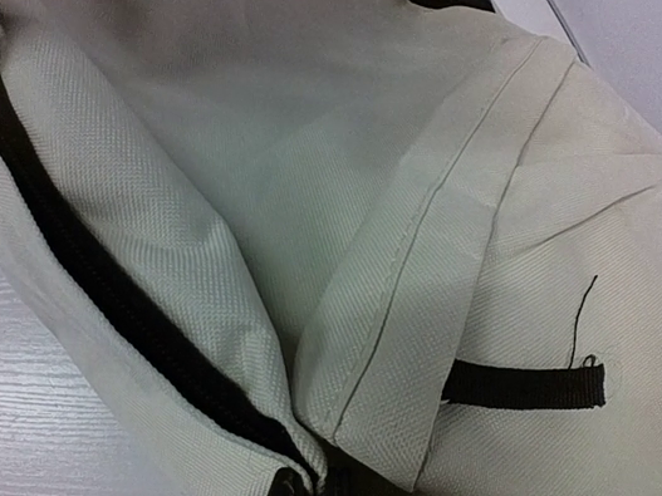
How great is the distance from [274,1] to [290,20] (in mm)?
13

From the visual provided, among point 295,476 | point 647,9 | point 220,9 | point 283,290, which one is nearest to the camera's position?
point 295,476

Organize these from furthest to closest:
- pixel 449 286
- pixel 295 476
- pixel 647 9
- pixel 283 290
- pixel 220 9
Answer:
pixel 647 9
pixel 220 9
pixel 283 290
pixel 449 286
pixel 295 476

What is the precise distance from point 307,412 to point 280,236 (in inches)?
2.48

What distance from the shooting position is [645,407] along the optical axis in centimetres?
13.4

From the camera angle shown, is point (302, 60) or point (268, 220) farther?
point (302, 60)

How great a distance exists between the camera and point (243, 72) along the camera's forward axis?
165 millimetres

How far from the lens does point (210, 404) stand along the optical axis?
3.33 inches

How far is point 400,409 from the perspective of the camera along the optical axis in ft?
0.29

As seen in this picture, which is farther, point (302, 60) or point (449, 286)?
point (302, 60)

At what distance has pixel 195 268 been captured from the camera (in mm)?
94

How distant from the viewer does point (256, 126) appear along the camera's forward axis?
0.521ft

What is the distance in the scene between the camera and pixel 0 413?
146 millimetres

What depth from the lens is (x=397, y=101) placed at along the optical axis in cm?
17.7

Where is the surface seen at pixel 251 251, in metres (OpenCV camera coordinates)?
(-0.024, 0.001, 0.132)

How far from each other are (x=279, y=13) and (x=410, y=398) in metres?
0.17

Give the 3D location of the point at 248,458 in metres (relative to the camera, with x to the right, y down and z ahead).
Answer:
(-0.018, 0.045, 0.083)

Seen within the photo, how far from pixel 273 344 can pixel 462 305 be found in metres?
0.05

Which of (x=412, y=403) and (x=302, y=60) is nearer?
(x=412, y=403)

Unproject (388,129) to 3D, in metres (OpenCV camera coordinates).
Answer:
(0.023, -0.046, 0.165)

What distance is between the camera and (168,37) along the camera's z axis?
0.481 feet

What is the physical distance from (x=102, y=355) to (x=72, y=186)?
0.04 metres

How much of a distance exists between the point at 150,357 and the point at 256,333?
24 mm
